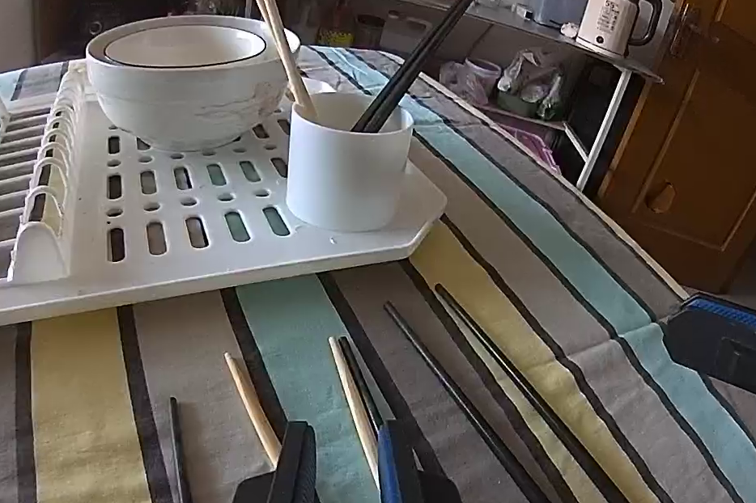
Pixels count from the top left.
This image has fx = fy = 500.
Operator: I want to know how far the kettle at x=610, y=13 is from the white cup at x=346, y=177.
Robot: 126.2cm
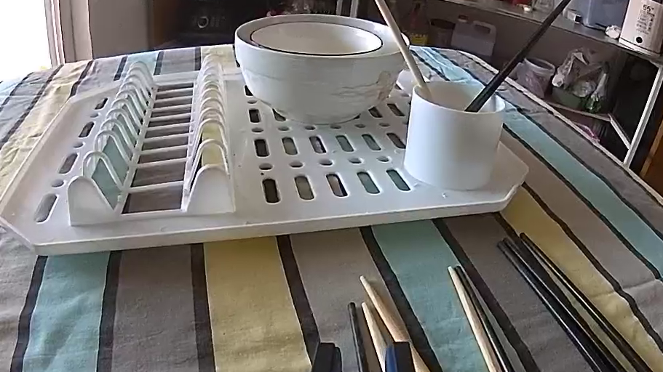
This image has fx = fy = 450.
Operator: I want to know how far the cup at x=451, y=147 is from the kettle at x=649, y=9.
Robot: 126.7cm
